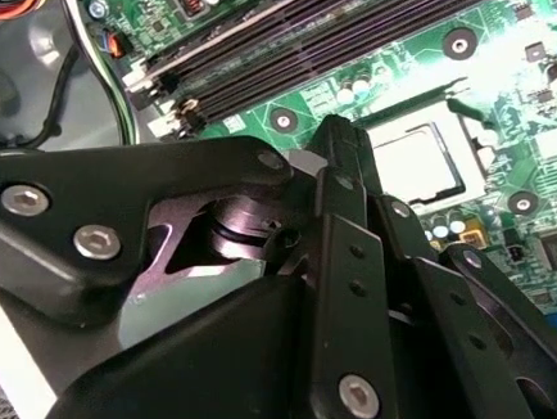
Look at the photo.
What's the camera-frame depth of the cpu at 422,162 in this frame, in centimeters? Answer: 20
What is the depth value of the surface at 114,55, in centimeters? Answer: 20
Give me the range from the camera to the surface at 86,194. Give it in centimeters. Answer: 8
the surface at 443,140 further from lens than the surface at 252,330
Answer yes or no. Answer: yes
